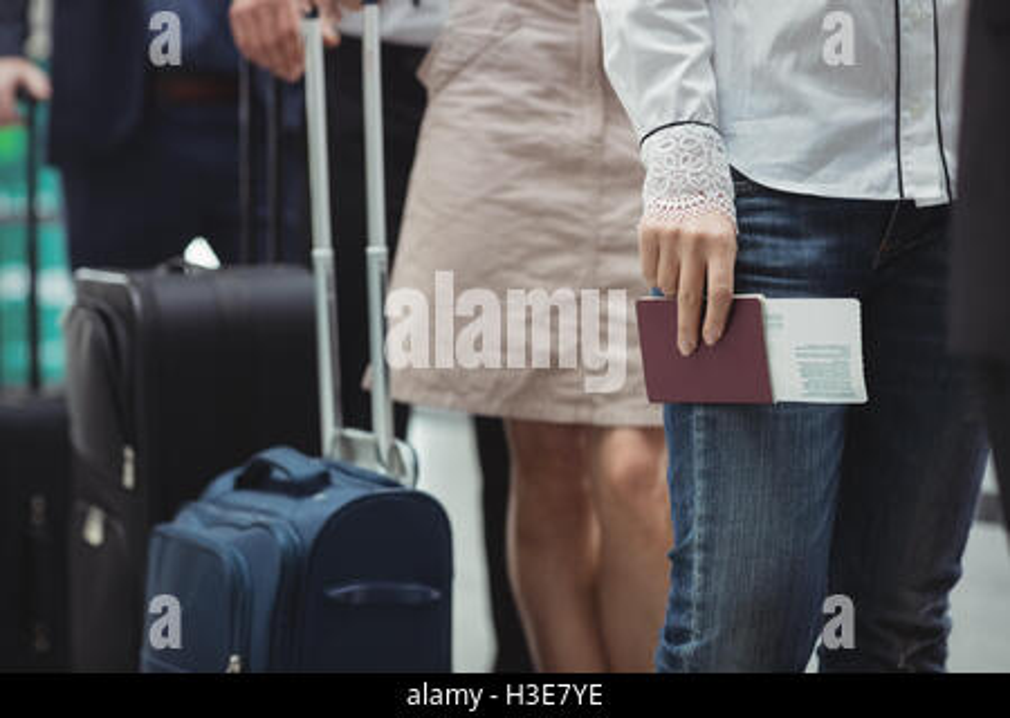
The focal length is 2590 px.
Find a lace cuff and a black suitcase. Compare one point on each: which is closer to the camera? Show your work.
Lace cuff: pixel (685, 176), depth: about 224.4 cm
Black suitcase: pixel (173, 409), depth: about 311.5 cm
Depths: 224.4 < 311.5
Closer to the camera: lace cuff
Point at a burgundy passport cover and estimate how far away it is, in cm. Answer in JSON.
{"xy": [705, 364], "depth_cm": 228.2}
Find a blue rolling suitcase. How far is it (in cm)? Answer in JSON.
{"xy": [310, 512], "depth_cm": 280.6}
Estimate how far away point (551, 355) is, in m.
2.746
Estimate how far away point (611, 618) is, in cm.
293.5
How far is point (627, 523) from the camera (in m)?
2.812
